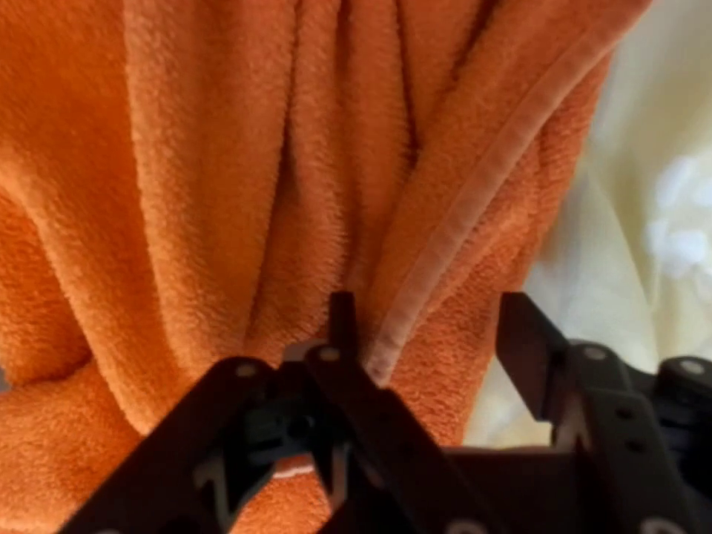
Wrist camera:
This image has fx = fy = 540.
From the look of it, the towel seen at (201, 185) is 13.3 centimeters from the camera.
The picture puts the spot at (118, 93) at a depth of 13.9 centimeters.
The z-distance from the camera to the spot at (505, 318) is 16.5 centimeters.
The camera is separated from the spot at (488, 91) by 14.0 centimeters.
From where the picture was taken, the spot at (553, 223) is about 17.0 centimeters away.
